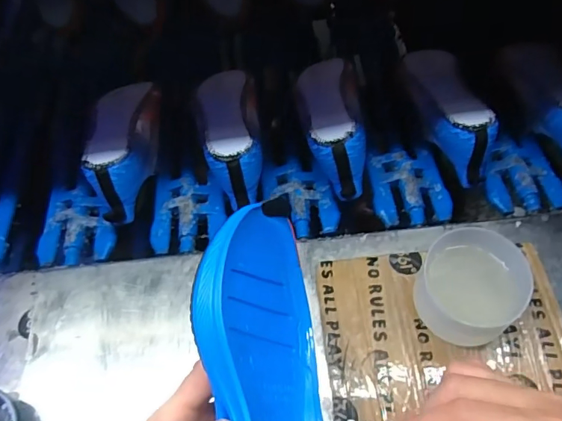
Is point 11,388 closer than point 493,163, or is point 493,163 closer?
point 11,388

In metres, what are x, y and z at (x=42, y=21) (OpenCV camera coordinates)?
(-0.420, -0.334, 0.831)

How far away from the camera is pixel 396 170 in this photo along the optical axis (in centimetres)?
61.5

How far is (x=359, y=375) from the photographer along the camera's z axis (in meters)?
0.442

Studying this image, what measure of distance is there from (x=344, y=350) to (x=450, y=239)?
5.84 inches

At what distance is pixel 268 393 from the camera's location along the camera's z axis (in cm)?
29.2

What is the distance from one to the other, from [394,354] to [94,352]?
303mm

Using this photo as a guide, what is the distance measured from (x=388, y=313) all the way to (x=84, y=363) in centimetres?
31.2

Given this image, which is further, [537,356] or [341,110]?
[341,110]

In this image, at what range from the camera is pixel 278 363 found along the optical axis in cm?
31.0

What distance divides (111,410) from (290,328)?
0.791 ft

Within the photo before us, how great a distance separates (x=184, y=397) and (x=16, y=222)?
18.89 inches

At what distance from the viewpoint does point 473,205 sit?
711 mm

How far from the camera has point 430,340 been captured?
1.504 feet

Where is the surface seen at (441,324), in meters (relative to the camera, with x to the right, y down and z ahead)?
(0.152, 0.108, 0.448)

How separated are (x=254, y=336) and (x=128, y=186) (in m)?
0.332

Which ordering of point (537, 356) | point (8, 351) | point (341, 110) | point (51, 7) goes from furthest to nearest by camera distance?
1. point (51, 7)
2. point (341, 110)
3. point (8, 351)
4. point (537, 356)

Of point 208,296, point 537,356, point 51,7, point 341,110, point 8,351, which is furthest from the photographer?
point 51,7

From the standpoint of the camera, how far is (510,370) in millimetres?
441

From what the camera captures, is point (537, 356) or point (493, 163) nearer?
point (537, 356)

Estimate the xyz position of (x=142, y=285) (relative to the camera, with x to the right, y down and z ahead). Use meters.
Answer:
(-0.153, 0.083, 0.521)

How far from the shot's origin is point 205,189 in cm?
63.3

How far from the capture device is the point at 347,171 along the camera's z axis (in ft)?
1.801
